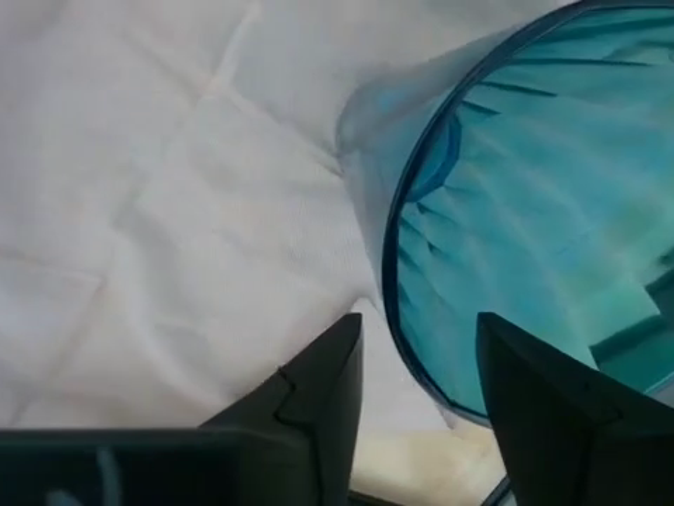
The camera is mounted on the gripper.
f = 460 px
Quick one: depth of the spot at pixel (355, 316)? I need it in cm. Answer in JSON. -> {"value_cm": 10.5}
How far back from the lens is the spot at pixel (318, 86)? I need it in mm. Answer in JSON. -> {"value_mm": 213}
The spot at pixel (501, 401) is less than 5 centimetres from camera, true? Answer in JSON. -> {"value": false}
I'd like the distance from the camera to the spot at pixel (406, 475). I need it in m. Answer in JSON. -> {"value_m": 0.316}
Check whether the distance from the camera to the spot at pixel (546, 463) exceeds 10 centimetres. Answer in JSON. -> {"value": false}
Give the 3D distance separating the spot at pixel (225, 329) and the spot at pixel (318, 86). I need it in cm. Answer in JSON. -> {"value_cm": 13.2}
